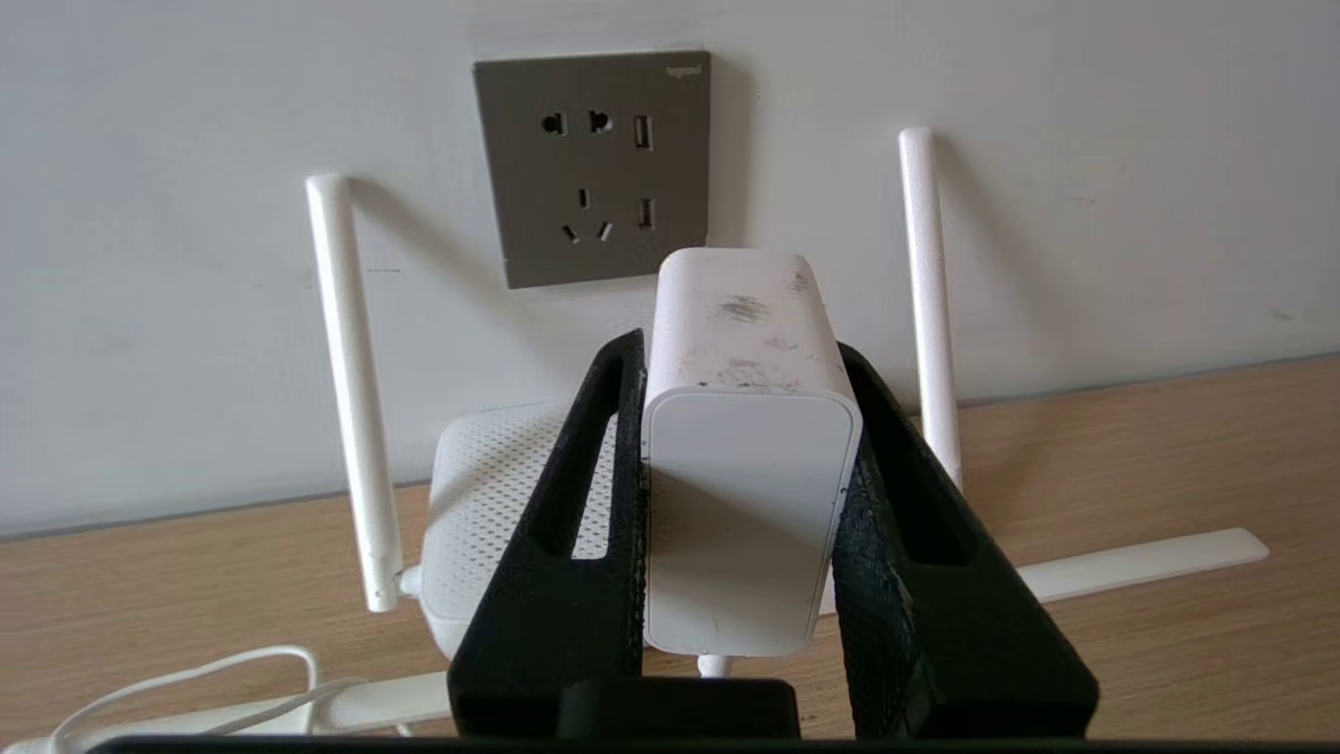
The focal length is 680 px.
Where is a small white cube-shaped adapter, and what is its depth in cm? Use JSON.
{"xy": [751, 417], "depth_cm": 9.1}
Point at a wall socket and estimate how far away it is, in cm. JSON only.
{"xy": [593, 118], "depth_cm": 26.0}
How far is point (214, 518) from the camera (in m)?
0.320
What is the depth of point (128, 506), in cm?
31.7
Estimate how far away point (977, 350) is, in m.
0.386
